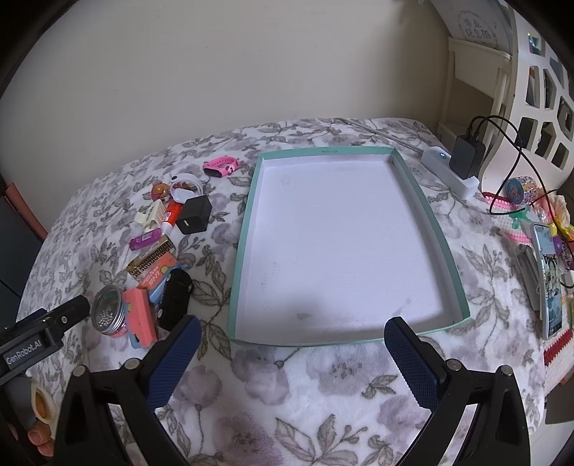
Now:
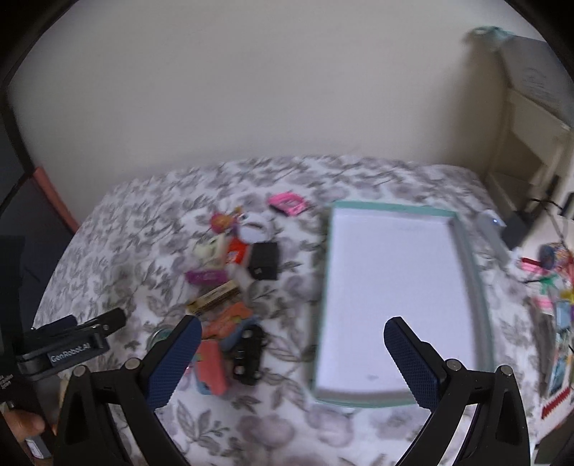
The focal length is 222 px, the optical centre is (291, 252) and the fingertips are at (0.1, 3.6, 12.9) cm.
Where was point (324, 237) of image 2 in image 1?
[250, 185]
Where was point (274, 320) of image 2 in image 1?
[200, 267]
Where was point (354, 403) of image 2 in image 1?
[280, 345]
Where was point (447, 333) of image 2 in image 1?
[397, 266]
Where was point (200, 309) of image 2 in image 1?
[137, 268]
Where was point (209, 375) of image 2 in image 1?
[139, 326]
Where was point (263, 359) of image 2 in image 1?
[189, 307]
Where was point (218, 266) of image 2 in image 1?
[154, 228]
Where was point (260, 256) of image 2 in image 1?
[187, 208]
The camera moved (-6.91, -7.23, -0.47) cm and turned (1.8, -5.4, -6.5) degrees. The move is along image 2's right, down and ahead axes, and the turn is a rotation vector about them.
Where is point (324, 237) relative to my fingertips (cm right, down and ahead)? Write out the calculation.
In image 1: (250, 185)
Lens distortion: small
Corrected for the turn = (250, 185) rotated by (-1.8, 5.4, 6.5) degrees = (279, 190)
Disparity in y = 190 - 237 = -47 px
Pixels from centre = 190 - 252 = -62 px
Depth = (focal length × move down - pixels from centre × move ahead) / disparity = (222 × (-7.23) - (-62) × (-0.47)) / (-47) = (-1605.06 - 29.14) / (-47) = -1634.2 / (-47) = 34.8 cm
Right of the camera ≈ 5.3 cm
Down from the camera ≈ -2.5 cm
From the fingertips = (right, down, depth) - fingertips = (5.3, -2.5, 34.8) - (0.1, 3.6, 12.9) = (5.2, -6.1, 21.9) cm
Between the fingers? no
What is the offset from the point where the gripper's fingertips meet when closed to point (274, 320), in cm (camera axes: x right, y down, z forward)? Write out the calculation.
In image 1: (200, 267)
Lens distortion: small
Corrected for the turn = (200, 267) rotated by (-1.8, 5.4, 6.5) degrees = (222, 264)
Disparity in y = 264 - 320 = -56 px
Pixels from centre = 264 - 252 = 12 px
Depth = (focal length × move down - pixels from centre × move ahead) / disparity = (222 × (-7.23) - 12 × (-0.47)) / (-56) = (-1605.06 - (-5.64)) / (-56) = -1599.42 / (-56) = 28.6 cm
Right of the camera ≈ -2.2 cm
Down from the camera ≈ 9.0 cm
From the fingertips = (right, down, depth) - fingertips = (-2.2, 9.0, 28.6) - (0.1, 3.6, 12.9) = (-2.3, 5.4, 15.7) cm
Between the fingers? no
